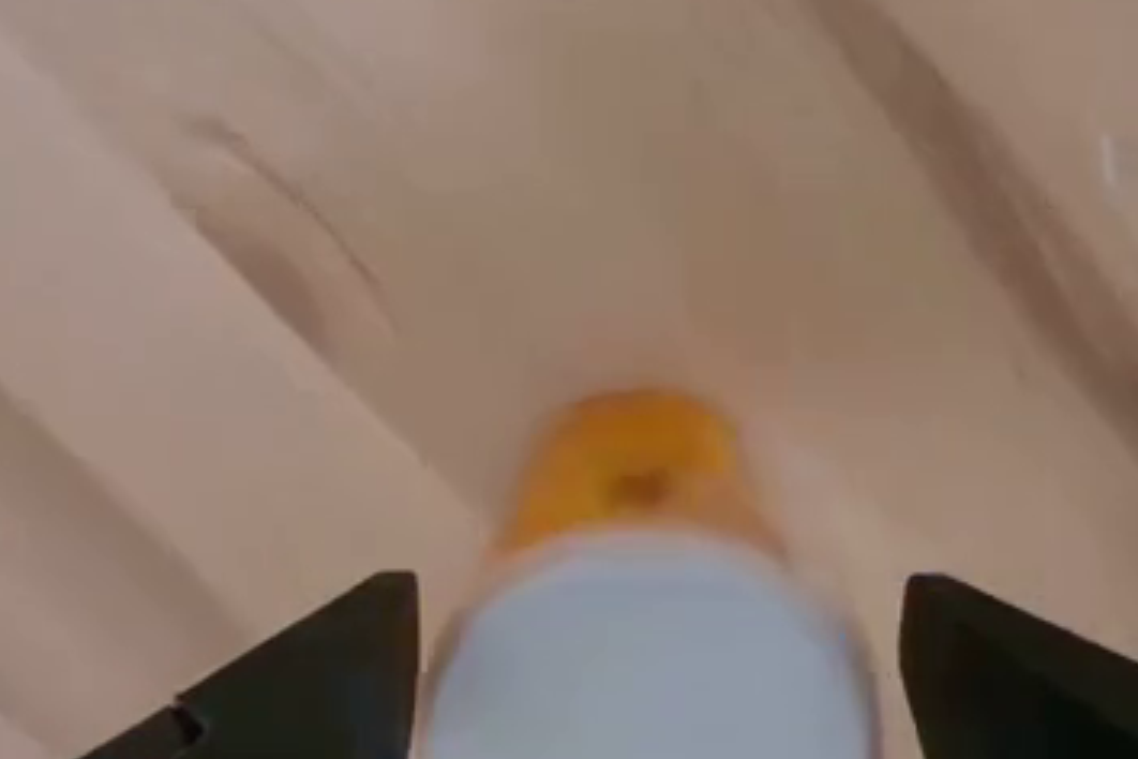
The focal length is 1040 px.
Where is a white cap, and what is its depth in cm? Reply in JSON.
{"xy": [647, 734], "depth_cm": 9.7}
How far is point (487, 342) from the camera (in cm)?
15.7
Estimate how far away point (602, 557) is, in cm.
9.3
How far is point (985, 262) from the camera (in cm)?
14.8
